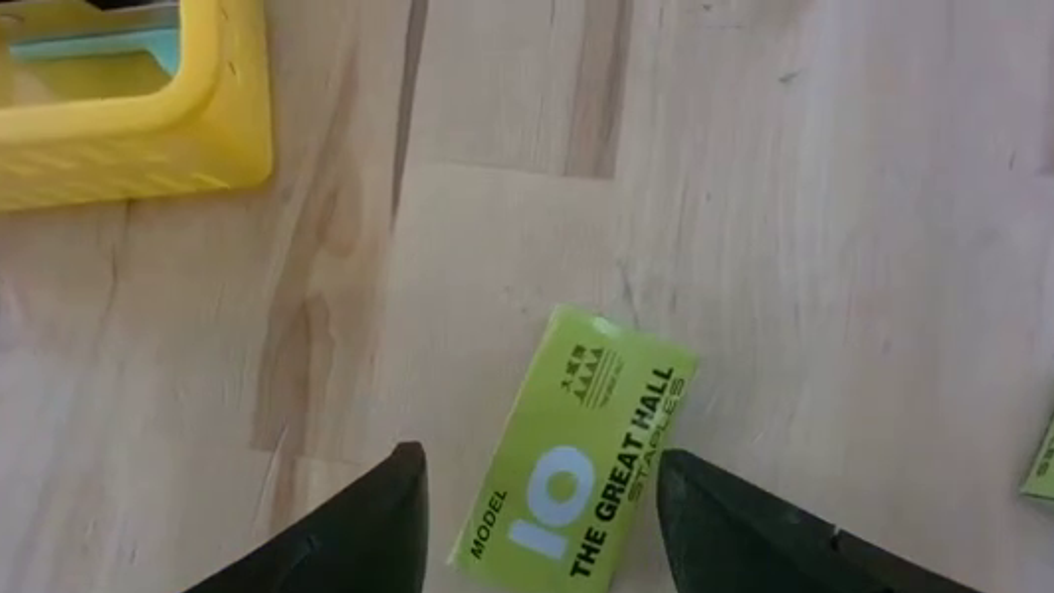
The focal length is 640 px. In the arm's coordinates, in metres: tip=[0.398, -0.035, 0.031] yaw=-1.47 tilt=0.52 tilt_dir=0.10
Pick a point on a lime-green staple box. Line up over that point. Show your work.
Lime-green staple box: at (575, 486)
Spot straight below the gripper: (541, 475)
Offset right in the image: about 0.006 m
Offset up in the image: about -0.003 m
Image right, in the arm's axes = (cos(yaw), sin(yaw)) = (cos(-1.47), sin(-1.47)) = (0.101, -0.995)
Image up, in the arm's axes = (-sin(yaw), cos(yaw)) = (0.995, 0.101)
Move = offset right * image right + offset up * image up = 0.006 * (0.101, -0.995) + (-0.003) * (0.995, 0.101) = (-0.002, -0.006) m
New position = tip + move = (0.398, -0.035) + (-0.002, -0.006) = (0.396, -0.041) m
Length of the move = sqrt((-0.002)^2 + (-0.006)^2) = 0.006 m
Lined up to begin with (within 0.02 m)? 0.006 < 0.02, so yes
